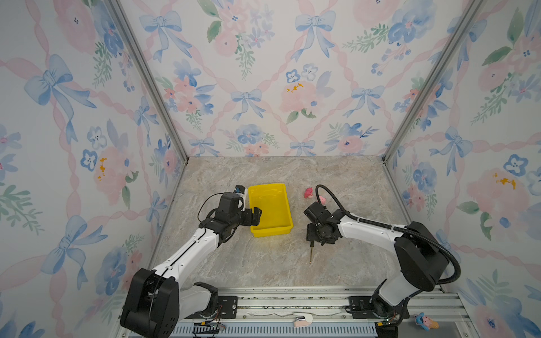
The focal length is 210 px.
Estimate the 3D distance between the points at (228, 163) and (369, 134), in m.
0.793
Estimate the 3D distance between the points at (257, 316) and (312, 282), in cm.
23.5
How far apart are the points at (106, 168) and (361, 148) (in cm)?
117.7
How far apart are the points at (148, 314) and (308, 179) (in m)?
0.876
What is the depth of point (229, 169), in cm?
117.3
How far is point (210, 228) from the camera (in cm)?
59.6
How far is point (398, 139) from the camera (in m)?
1.106
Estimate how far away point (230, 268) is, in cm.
84.6
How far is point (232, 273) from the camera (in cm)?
83.3
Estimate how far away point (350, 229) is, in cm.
60.1
